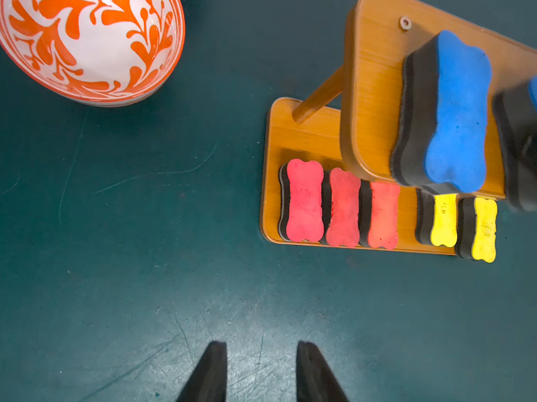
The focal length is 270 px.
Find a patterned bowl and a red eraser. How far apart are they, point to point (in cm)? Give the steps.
Patterned bowl: at (90, 30), depth ≈ 21.2 cm
Red eraser: at (300, 227), depth ≈ 24.3 cm
Difference across the image ≈ 22.3 cm
Depth difference = 24.3 - 21.2 = 3.1 cm
Total distance = √(difference across the image² + depth difference²) = √(22.3² + 3.1²) = 22.5 cm
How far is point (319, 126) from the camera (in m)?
0.281
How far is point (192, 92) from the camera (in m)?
0.250
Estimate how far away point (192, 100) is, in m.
0.250
